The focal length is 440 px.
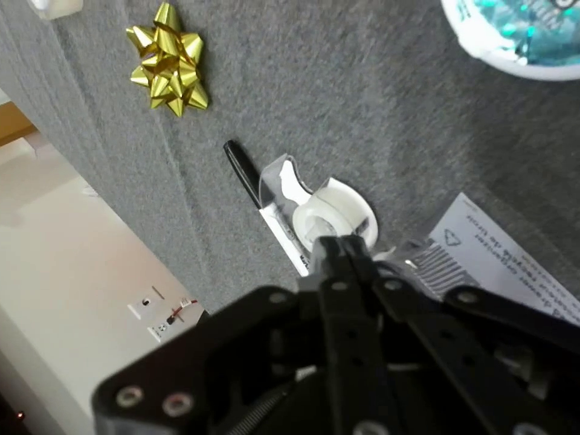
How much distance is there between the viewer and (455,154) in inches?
8.10

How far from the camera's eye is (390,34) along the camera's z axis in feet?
0.641

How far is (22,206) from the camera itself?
1671 millimetres

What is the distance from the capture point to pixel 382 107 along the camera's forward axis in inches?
8.56

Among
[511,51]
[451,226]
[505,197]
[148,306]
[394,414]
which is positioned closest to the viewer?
[394,414]

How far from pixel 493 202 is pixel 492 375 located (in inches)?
5.34

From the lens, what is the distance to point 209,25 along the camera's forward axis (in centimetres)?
26.5

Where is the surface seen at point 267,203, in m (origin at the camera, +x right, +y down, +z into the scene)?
(-0.016, -0.010, 0.314)

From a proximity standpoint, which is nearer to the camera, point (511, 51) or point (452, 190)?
point (511, 51)

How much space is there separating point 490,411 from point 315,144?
199 millimetres

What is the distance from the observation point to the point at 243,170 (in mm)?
308

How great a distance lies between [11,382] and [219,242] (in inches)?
53.54

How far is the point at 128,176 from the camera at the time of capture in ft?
1.507

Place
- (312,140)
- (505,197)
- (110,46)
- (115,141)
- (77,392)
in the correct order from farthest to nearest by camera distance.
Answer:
(77,392)
(115,141)
(110,46)
(312,140)
(505,197)

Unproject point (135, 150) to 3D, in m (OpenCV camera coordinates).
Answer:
(-0.148, -0.064, 0.418)

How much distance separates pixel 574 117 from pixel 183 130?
259 mm

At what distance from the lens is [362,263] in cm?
14.5

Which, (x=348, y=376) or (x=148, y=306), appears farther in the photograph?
(x=148, y=306)

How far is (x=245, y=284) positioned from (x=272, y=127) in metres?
0.185

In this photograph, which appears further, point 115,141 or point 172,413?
point 115,141

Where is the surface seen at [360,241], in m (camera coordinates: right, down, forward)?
(0.026, 0.009, 0.164)

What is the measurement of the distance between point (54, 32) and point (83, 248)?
4.824ft

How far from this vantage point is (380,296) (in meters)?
0.124
